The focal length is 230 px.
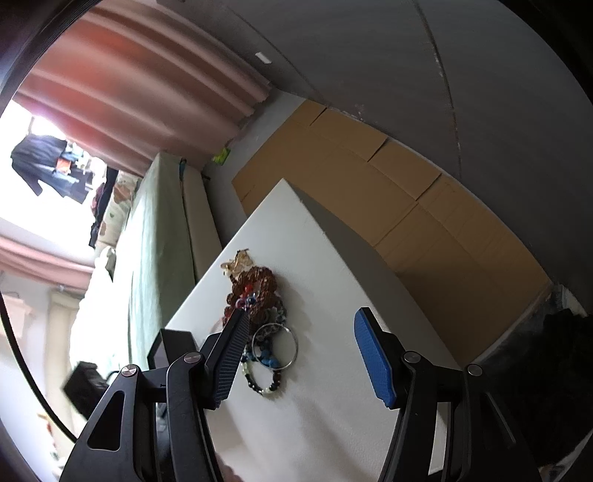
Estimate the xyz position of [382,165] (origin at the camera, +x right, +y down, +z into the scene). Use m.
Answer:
(0.279, -0.302, 0.688)

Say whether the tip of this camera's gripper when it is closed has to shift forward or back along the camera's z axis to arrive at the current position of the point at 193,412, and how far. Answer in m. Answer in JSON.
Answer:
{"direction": "back", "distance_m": 0.081}

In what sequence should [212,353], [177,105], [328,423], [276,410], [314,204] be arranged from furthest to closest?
[177,105] → [314,204] → [276,410] → [328,423] → [212,353]

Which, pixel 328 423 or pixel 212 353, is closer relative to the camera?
pixel 212 353

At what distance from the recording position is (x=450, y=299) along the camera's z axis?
1.550 ft

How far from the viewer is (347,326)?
18.5cm

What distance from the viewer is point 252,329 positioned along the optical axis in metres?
0.233

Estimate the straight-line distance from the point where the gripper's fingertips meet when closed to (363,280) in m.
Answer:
0.091

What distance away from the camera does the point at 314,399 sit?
18.4cm

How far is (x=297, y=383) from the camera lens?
7.92 inches

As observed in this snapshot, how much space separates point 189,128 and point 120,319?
1.190 m

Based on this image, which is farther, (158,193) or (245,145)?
(245,145)

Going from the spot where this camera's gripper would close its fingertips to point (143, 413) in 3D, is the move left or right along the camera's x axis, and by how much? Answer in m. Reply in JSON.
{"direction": "left", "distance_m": 0.054}

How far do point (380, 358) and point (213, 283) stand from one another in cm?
30.2

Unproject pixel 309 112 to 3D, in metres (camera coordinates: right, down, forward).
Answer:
(0.053, -0.743, 1.016)

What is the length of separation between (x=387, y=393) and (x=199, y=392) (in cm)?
6.5

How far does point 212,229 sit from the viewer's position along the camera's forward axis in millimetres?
1007

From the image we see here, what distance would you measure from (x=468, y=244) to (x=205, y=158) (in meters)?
1.594

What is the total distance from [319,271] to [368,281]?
47 mm

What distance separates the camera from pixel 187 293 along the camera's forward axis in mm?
615

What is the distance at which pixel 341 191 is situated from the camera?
76.7 centimetres

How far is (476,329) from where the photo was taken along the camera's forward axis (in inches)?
16.10

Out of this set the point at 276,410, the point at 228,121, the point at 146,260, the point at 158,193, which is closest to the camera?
the point at 276,410

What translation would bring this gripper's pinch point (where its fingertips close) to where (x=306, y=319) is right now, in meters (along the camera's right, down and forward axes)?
(0.006, 0.024, 0.084)

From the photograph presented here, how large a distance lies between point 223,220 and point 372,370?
1.236 m

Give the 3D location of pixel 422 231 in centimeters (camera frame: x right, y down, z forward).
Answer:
(33.9, -6.6, 56.2)

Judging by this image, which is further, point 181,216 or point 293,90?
point 293,90
